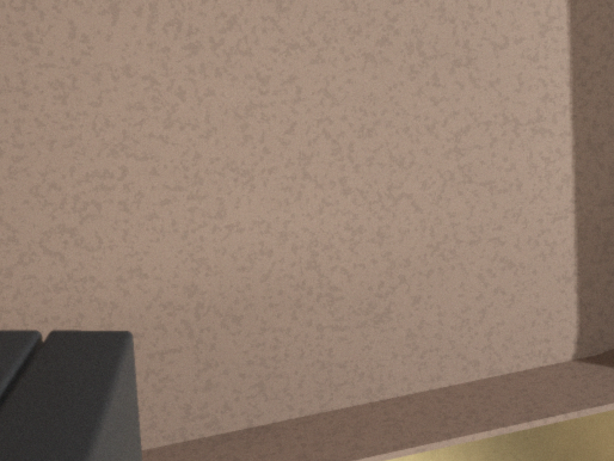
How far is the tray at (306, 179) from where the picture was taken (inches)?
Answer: 8.0 in.
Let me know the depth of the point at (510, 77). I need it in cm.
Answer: 20.8 cm.
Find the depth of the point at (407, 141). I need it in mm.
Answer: 207 mm.
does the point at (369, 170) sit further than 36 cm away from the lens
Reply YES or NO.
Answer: NO.
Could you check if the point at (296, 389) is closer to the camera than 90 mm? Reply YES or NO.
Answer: NO.
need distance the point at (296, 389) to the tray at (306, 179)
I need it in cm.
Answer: 6.6 cm.
